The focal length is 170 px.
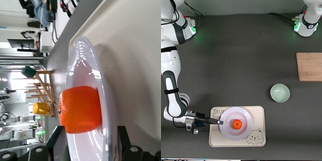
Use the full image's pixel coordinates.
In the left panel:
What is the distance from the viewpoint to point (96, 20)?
0.260m

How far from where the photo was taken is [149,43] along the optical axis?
14.1 cm

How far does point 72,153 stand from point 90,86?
0.123 m

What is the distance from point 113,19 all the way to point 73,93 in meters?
0.110

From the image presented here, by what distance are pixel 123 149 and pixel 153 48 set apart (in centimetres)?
8.3

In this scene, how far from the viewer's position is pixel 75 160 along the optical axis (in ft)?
0.926

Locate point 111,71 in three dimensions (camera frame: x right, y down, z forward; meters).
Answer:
(0.040, -0.012, 0.214)

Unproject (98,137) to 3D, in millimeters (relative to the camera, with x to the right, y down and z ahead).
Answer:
(28, 85, 252)

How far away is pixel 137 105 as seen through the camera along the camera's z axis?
160 millimetres

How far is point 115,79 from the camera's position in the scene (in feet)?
0.672

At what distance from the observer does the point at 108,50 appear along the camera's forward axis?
0.732 feet

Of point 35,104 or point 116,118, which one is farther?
point 35,104

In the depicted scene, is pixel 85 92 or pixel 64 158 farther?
pixel 64 158

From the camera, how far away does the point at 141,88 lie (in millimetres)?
153

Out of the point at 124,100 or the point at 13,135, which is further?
the point at 13,135

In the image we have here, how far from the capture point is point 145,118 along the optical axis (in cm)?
14.9

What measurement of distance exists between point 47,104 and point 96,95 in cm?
80.8
